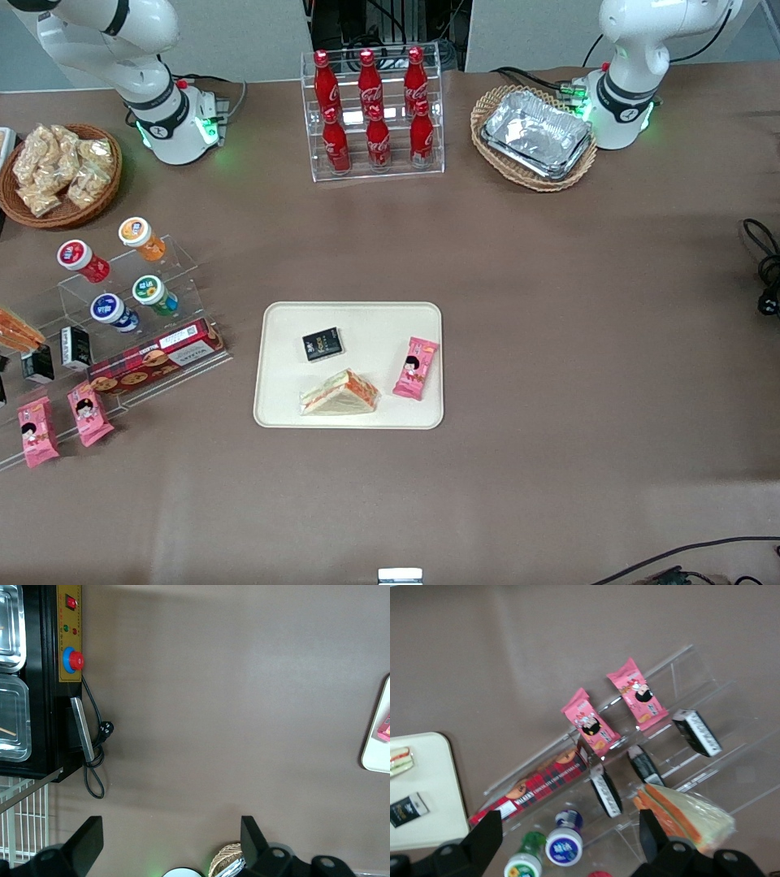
From the viewpoint of this photo, pixel <450, 633> is 0.48 meters away.
From the viewpoint of this photo, pixel <751, 769> is 0.49 meters away.
From the viewpoint of this photo, pixel <719, 693> is 0.47 meters away.
From the viewpoint of this photo, pixel <454, 784> is 0.52 meters away.
From the viewpoint of this photo, pixel <452, 861> is 0.09 meters away.
